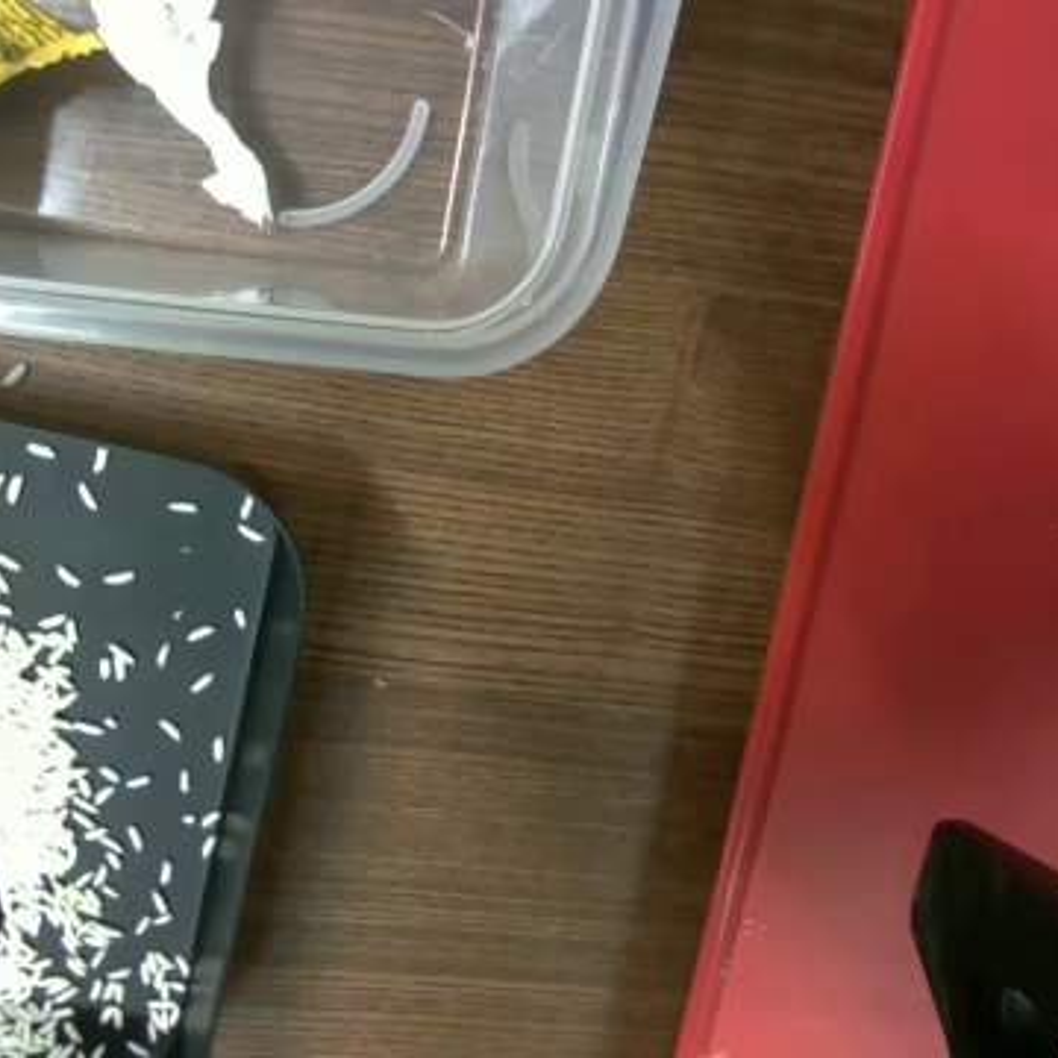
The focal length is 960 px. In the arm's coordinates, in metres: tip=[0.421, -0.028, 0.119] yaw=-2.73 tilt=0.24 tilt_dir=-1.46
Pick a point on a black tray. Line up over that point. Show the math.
Black tray: at (210, 559)
Going straight down, the gripper lands at: (419, 550)
Offset right in the picture ≈ -0.046 m
Offset up in the picture ≈ -0.002 m
Picture right, in the arm's axes = (cos(yaw), sin(yaw)) = (cos(-2.73), sin(-2.73)) = (-0.916, -0.400)
Picture up, in the arm's axes = (-sin(yaw), cos(yaw)) = (0.400, -0.916)
Move = offset right × picture right + offset up × picture up = -0.046 × (-0.916, -0.400) + (-0.002) × (0.400, -0.916) = (0.041, 0.020) m
New position = tip + move = (0.421, -0.028) + (0.041, 0.020) = (0.462, -0.008) m
Distance to move = √(0.041² + 0.020²) = 0.046 m
Already lined up (within 0.02 m)? 0.046 ≥ 0.02, so no
